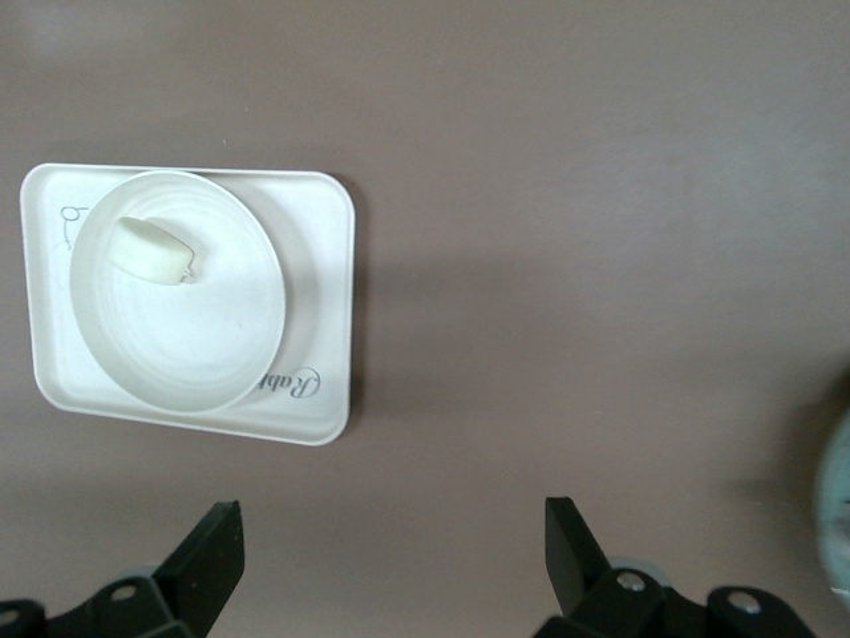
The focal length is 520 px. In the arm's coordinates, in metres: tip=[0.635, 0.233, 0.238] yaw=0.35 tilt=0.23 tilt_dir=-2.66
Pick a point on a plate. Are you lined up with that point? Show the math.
Plate: at (187, 346)
Where the gripper would land: (480, 354)
Offset right in the image: about -0.248 m
Offset up in the image: about 0.000 m
Image right, in the arm's axes = (cos(yaw), sin(yaw)) = (cos(0.35), sin(0.35)) = (0.939, 0.343)
Image up, in the arm's axes = (-sin(yaw), cos(yaw)) = (-0.343, 0.939)
Move = offset right * image right + offset up * image up = -0.248 * (0.939, 0.343) + 0.000 * (-0.343, 0.939) = (-0.233, -0.085) m
New position = tip + move = (0.635, 0.233) + (-0.233, -0.085) = (0.402, 0.148) m
Distance to move = sqrt((-0.233)^2 + (-0.085)^2) = 0.248 m
Lined up (within 0.02 m)? 0.248 >= 0.02, so no
